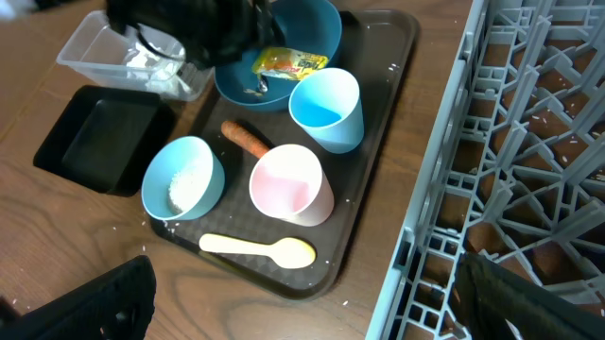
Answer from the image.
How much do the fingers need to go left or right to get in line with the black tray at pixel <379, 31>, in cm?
right by 11.2

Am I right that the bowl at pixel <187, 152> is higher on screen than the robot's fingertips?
yes

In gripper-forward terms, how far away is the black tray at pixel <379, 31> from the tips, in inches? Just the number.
16.1

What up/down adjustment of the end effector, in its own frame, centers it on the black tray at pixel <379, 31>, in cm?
up by 6.8

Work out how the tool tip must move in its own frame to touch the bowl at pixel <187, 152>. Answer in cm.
left by 16.4, down by 9.1, forward by 33.9

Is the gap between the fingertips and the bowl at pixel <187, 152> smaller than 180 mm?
no

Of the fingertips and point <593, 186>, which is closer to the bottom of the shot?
the fingertips

